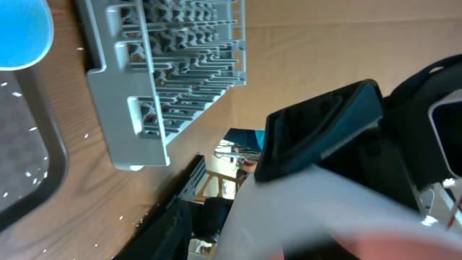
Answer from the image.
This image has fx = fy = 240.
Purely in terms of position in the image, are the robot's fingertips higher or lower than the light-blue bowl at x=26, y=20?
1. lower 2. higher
1
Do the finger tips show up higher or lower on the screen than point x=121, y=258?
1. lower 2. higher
2
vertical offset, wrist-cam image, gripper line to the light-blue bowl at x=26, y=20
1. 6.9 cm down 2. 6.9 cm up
2
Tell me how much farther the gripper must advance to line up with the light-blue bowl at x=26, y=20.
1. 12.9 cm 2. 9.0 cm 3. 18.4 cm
1
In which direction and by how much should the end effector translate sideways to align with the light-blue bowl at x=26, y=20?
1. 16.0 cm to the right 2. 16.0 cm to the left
2
